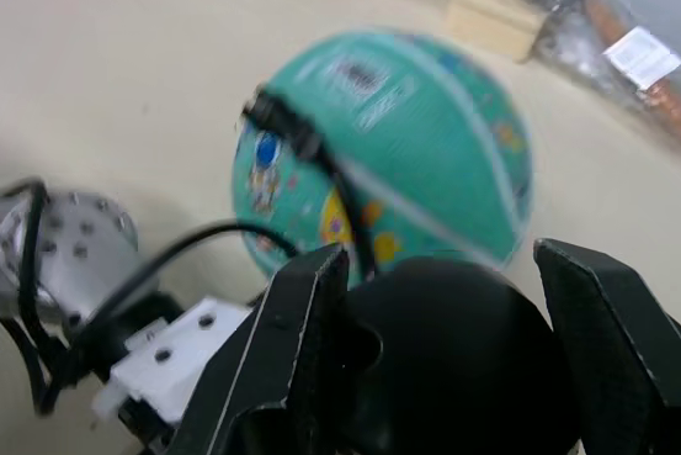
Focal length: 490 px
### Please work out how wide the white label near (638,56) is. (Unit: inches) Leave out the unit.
2.4

